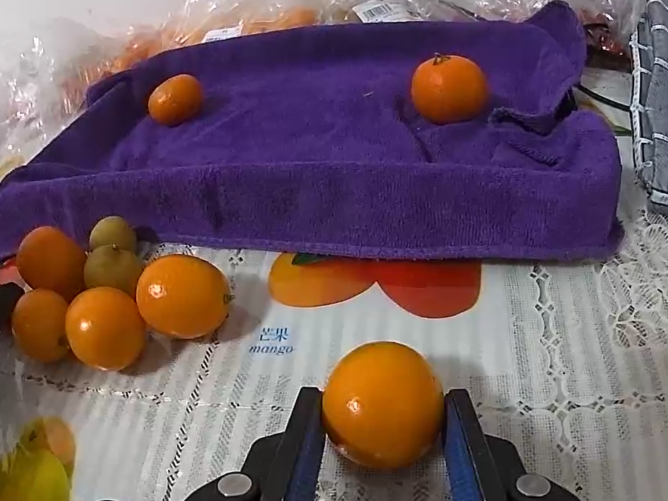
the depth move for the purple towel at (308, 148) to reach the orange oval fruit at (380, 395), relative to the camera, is closer
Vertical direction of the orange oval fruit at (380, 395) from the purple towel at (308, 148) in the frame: down
